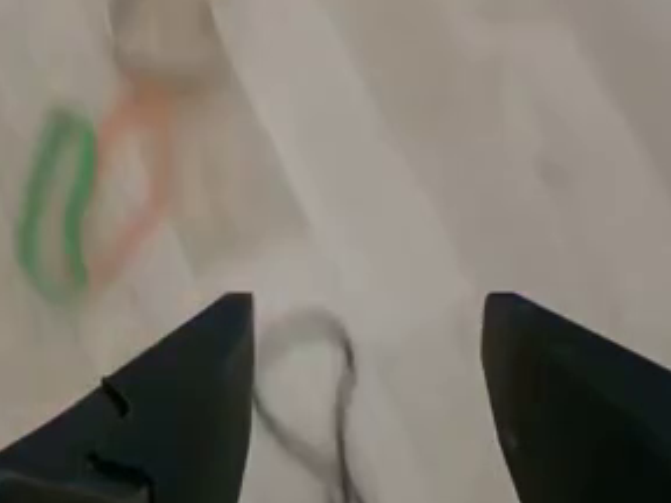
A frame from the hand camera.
Depth reading at point x=553, y=497?
It's 3.4 in away.
Point x=325, y=490 is how far from the camera?
Roughly 10.3 in.
Distance of point x=571, y=315 from the lens?
Close to 11.4 in.
From where this photo was taken, how far away is point x=306, y=338?
Around 10.8 in.
Tell me the distance from the camera to point x=434, y=497.
Around 10.5 in.
What's the as-the-crow-flies distance from point x=434, y=497 to point x=571, y=315?
Approximately 3.3 in.
Measure point x=19, y=334 to point x=306, y=338, straight line.
Close to 4.0 in.
Work out how far point x=19, y=334 is from the camera's viewpoint.
It's 10.4 in away.
